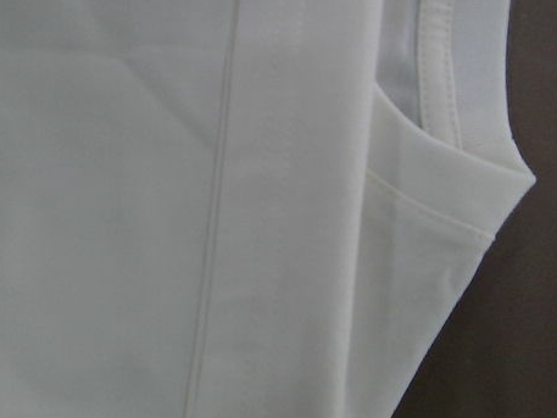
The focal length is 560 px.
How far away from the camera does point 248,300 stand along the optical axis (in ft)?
0.56

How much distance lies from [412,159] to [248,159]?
5.1cm

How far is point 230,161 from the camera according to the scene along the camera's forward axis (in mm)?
173

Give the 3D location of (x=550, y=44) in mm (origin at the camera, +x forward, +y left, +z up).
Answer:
(182, -88, 53)

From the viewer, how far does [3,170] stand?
169 mm

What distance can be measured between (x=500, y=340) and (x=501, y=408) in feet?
0.07

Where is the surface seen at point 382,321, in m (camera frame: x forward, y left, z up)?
(0.175, -0.032, -0.035)

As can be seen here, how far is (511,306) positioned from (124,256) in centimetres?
12.1

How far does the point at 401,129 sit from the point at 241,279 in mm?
68

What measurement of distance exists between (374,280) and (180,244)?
0.199 feet

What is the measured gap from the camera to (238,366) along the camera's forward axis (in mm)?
172

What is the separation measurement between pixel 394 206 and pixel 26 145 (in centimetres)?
11.4

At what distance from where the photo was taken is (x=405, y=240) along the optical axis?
0.17 metres

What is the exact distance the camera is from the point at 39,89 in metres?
0.17

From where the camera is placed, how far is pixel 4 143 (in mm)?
169

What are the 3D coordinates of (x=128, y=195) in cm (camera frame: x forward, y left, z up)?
(17.1, 4.6, 0.4)

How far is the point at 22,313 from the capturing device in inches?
6.63

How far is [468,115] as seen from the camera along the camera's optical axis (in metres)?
0.18
